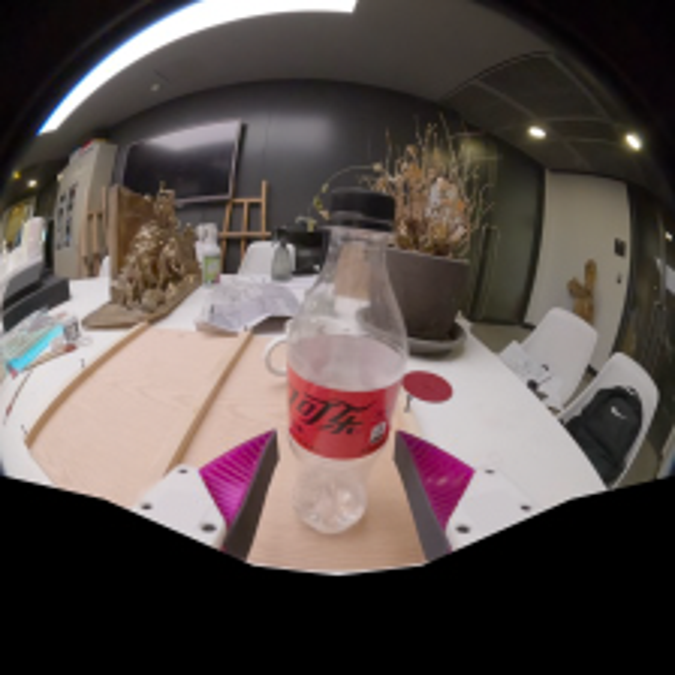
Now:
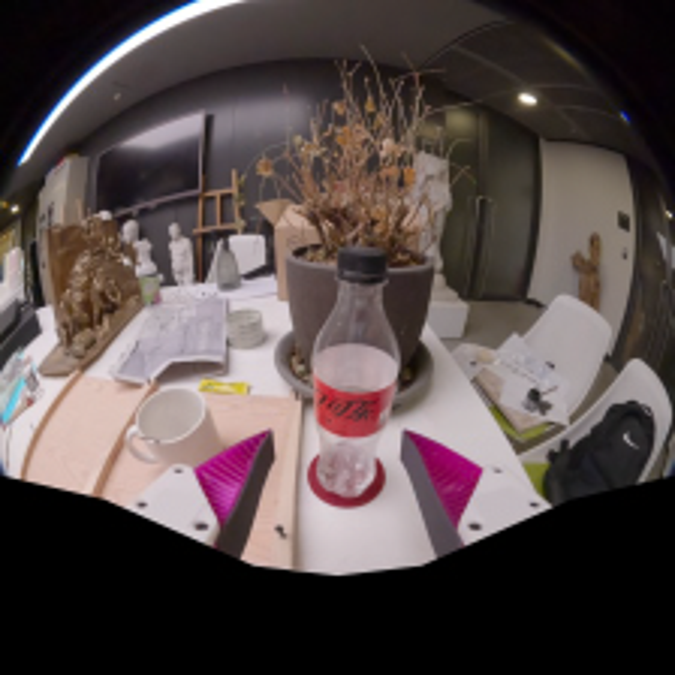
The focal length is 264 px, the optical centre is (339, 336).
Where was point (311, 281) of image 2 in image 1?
[402, 261]
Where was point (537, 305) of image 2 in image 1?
[534, 329]
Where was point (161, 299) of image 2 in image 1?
[219, 281]
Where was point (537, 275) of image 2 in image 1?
[535, 301]
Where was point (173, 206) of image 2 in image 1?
[200, 208]
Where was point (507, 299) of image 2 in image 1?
[505, 323]
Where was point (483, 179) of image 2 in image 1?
[489, 208]
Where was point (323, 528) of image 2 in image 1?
[424, 413]
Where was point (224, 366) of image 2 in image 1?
hidden
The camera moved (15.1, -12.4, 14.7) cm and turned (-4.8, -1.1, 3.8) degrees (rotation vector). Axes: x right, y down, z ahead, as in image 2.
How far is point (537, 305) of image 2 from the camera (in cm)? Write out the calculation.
Same point in image 1: (534, 329)
Lens distortion: too large to triangulate
Estimated depth ≈ 295.9 cm
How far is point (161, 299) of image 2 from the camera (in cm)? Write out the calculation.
Same point in image 1: (219, 281)
Lens distortion: too large to triangulate
Estimated depth ≈ 70.3 cm
